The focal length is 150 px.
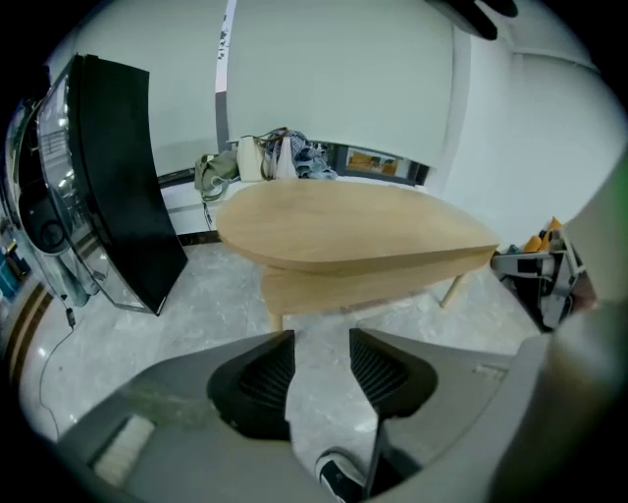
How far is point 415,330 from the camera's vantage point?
52.1cm

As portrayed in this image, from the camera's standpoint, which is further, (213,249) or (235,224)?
(213,249)

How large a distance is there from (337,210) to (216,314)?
0.624m

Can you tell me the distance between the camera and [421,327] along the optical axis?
52.9 centimetres

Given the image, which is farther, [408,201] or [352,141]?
[352,141]

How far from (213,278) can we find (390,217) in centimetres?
82.4

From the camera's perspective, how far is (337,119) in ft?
2.494

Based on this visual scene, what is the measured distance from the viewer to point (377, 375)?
0.064 m

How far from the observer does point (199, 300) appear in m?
0.563

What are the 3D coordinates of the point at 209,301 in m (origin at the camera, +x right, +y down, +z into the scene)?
(-0.488, 0.219, 0.570)

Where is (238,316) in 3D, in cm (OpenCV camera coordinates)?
(-31.7, 26.1, 53.6)

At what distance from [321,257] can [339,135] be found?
1.054m

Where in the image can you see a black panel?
(122, 187)

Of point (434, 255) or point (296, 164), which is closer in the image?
point (434, 255)

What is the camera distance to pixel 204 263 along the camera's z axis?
75.5cm

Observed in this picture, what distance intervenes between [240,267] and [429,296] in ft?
3.424

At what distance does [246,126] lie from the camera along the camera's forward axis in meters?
0.731

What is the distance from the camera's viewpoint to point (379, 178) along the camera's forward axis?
1161mm
